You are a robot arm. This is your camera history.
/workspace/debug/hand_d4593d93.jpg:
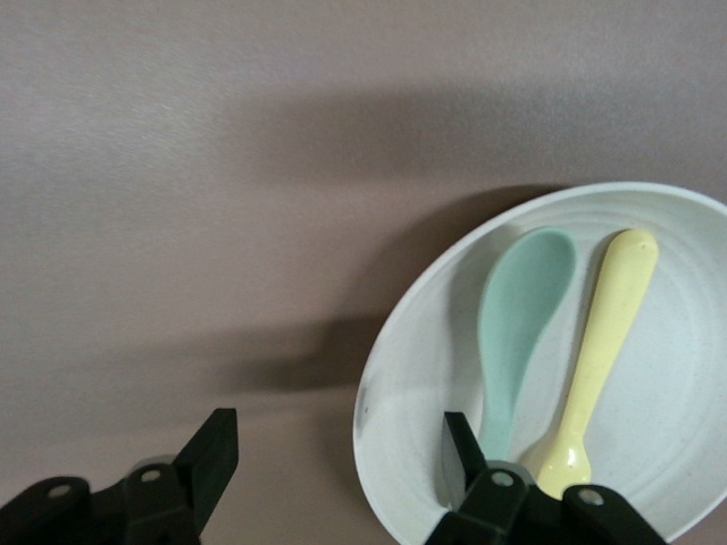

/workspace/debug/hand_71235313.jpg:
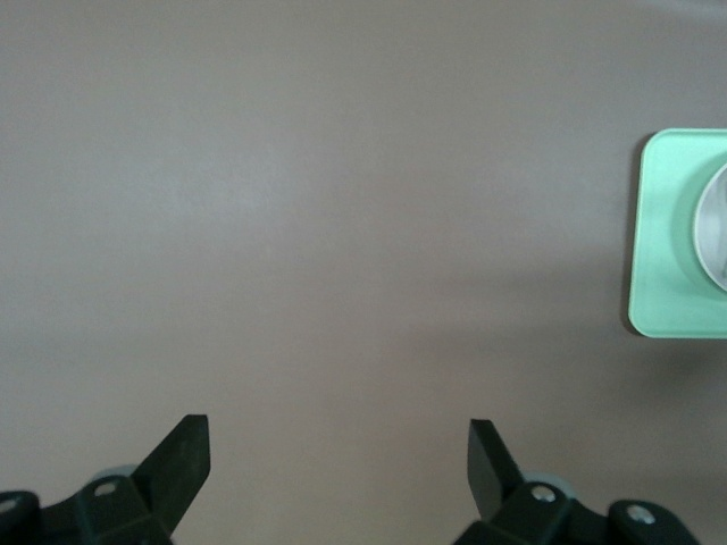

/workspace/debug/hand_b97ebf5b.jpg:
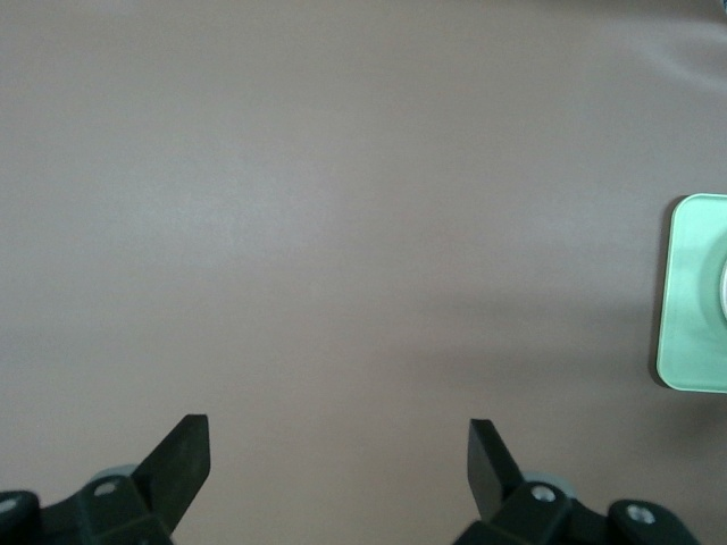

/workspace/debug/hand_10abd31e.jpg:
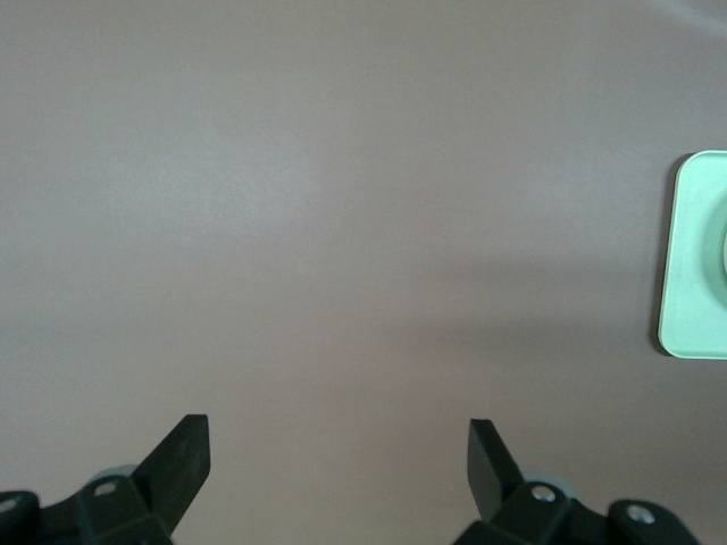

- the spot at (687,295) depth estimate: 57.1 cm
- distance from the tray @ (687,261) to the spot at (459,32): 41.3 cm
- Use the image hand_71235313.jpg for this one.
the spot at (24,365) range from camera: 57.8 cm
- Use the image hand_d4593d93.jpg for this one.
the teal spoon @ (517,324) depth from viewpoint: 18.4 cm
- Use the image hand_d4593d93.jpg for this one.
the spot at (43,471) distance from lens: 19.0 cm
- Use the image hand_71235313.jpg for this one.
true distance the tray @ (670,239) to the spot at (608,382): 20.4 cm
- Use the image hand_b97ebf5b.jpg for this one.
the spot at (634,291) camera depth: 59.5 cm
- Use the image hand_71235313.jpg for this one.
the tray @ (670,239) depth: 56.7 cm
